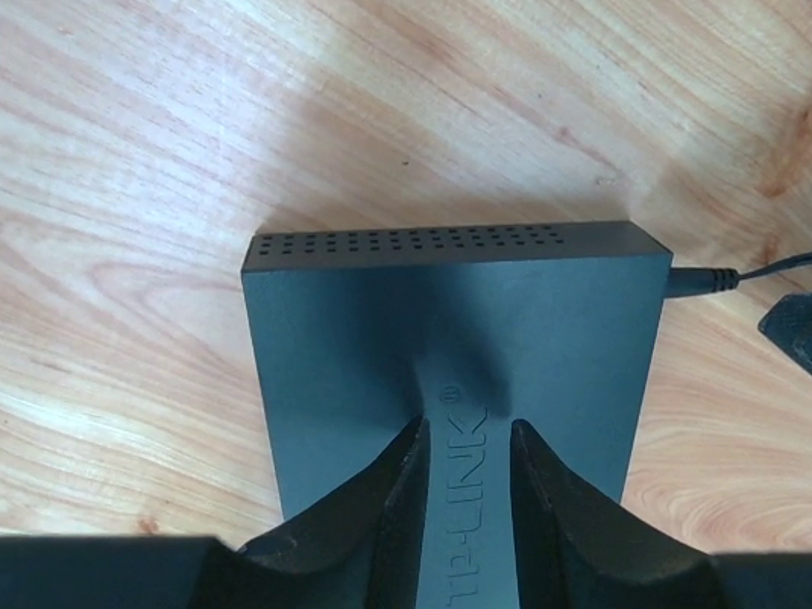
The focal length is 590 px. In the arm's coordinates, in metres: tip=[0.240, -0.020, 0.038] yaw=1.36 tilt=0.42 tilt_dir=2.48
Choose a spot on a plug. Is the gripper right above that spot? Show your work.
Plug: at (698, 283)
Spot straight below the gripper: (464, 424)
Gap right in the image ≈ 0.066 m
Gap up in the image ≈ 0.031 m
Image right, in the arm's axes = (cos(yaw), sin(yaw)) = (cos(1.36), sin(1.36)) = (0.209, 0.978)
Image up, in the arm's axes = (-sin(yaw), cos(yaw)) = (-0.978, 0.209)
Move = gap right × image right + gap up × image up = 0.066 × (0.209, 0.978) + 0.031 × (-0.978, 0.209) = (-0.017, 0.071) m
Target = tip + move = (0.240, -0.020) + (-0.017, 0.071) = (0.223, 0.051) m
Length of the move = √((-0.017)² + 0.071²) = 0.073 m
Lined up (within 0.02 m)? 0.073 ≥ 0.02, so no
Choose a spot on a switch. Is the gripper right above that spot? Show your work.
Switch: at (450, 336)
Spot straight below the gripper: (464, 424)
Gap right in the image ≈ -0.003 m
Gap up in the image ≈ 0.026 m
Image right, in the arm's axes = (cos(yaw), sin(yaw)) = (cos(1.36), sin(1.36)) = (0.209, 0.978)
Image up, in the arm's axes = (-sin(yaw), cos(yaw)) = (-0.978, 0.209)
Move = gap right × image right + gap up × image up = -0.003 × (0.209, 0.978) + 0.026 × (-0.978, 0.209) = (-0.026, 0.002) m
Target = tip + move = (0.240, -0.020) + (-0.026, 0.002) = (0.214, -0.018) m
Length of the move = √((-0.026)² + 0.002²) = 0.026 m
Lined up (within 0.02 m)? 0.026 ≥ 0.02, so no
